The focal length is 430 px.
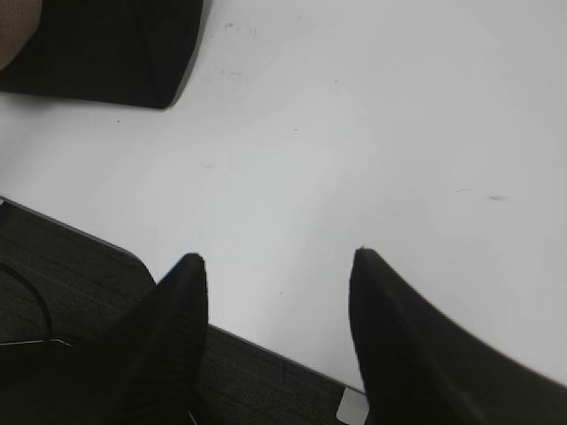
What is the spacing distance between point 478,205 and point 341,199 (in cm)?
11.6

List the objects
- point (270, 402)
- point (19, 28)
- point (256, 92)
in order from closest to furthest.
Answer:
1. point (19, 28)
2. point (256, 92)
3. point (270, 402)

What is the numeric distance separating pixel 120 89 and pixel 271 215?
6.28 inches

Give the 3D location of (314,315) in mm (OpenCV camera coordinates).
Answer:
(22, 89, 324)

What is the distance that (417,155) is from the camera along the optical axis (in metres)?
0.39

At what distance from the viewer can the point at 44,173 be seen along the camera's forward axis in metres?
0.36

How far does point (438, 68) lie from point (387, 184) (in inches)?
5.61

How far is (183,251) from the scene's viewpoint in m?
0.34

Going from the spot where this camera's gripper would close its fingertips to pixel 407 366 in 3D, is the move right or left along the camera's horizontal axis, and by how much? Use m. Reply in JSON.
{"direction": "right", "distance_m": 0.022}

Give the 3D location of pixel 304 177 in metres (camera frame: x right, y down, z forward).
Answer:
(0.016, -0.016, 0.371)

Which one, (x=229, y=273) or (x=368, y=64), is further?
(x=368, y=64)

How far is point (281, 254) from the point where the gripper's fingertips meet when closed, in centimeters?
22.2

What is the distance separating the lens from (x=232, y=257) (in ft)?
1.11

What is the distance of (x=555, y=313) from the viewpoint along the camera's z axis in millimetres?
334

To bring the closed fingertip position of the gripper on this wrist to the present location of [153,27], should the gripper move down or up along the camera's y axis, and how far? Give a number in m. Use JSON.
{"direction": "up", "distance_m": 0.146}

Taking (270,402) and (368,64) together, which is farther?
(270,402)

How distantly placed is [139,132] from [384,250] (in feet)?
0.76

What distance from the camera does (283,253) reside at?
342 millimetres

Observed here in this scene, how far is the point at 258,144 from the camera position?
1.252 ft

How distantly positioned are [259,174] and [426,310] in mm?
289

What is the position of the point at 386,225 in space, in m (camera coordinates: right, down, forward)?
(0.083, 0.024, 0.357)

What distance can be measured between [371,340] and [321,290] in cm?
23.4

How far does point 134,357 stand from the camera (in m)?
0.07

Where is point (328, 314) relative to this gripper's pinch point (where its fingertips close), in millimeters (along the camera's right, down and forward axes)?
(33, 63, 204)

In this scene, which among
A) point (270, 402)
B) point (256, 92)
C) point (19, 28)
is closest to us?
point (19, 28)

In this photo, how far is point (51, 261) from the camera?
3.331 ft

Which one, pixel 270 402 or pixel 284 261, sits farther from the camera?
pixel 270 402
